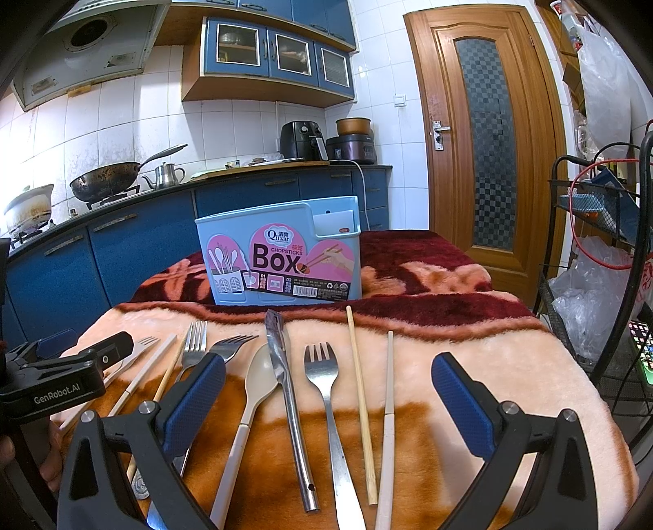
The direct distance between the blanket near x=510, y=350 and point x=457, y=373 works out to 12.3 cm.
Of the pair point x=420, y=305 and the blanket near x=510, y=350, the one farther out is point x=420, y=305.
The estimated depth of point x=397, y=91 from the camera is 120.5 cm.
